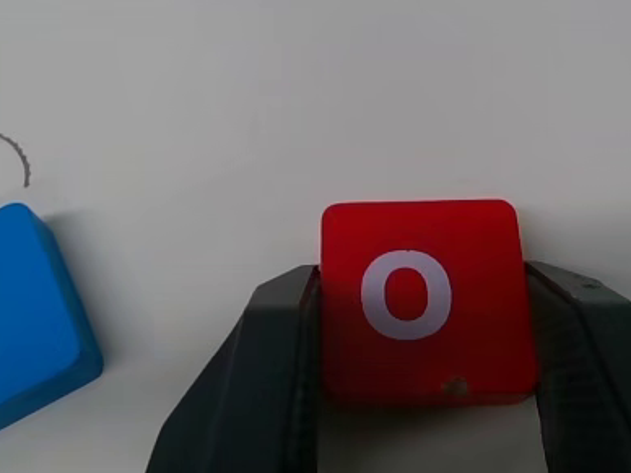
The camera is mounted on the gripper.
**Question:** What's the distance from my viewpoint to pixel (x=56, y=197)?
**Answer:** 0.130 m

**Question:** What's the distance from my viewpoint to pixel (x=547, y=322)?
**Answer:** 0.084 m

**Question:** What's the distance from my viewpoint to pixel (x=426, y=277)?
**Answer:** 0.094 m

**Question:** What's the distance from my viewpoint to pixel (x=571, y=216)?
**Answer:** 0.121 m

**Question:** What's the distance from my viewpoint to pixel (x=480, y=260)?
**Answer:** 0.094 m

